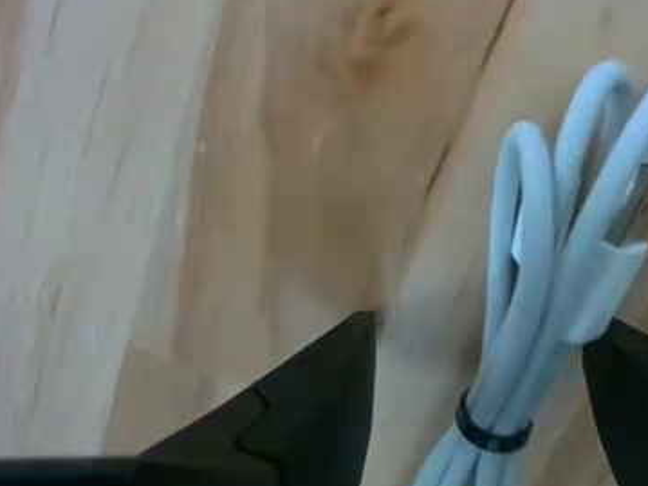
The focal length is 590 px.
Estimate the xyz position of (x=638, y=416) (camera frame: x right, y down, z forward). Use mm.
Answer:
(45, 25, 78)

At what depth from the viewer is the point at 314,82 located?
8.8cm

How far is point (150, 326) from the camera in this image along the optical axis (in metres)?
0.110

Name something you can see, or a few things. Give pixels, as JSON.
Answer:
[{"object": "coiled white cable", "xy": [555, 250]}]

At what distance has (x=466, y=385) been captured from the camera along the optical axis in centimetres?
10.8

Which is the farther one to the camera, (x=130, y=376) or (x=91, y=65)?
(x=130, y=376)

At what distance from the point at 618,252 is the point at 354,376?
0.044 meters

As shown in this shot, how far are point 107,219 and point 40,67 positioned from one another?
0.024 metres

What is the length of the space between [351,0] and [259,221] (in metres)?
0.037

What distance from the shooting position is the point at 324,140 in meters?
0.091

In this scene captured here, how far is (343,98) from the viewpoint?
8.8 centimetres

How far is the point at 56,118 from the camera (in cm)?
9.6

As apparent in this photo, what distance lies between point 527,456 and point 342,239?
0.196ft

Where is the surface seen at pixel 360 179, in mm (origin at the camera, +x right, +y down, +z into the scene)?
(6, -10, 93)

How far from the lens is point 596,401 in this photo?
9.3cm

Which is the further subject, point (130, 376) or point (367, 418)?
point (130, 376)

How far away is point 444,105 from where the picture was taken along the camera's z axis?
0.087 meters
